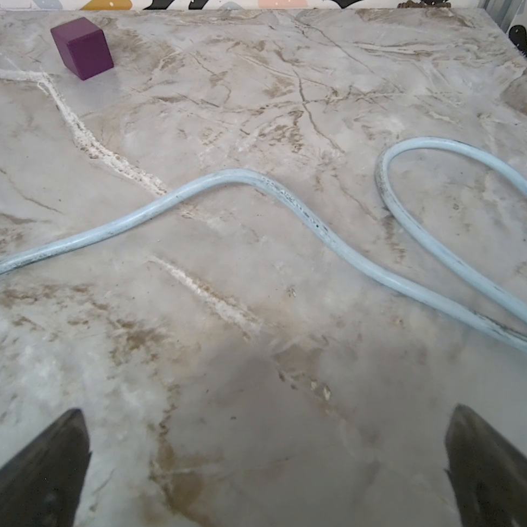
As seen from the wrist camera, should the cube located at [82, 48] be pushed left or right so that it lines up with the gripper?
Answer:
Right
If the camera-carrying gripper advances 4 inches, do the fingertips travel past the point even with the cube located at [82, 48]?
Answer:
No
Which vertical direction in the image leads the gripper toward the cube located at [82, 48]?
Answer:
Up
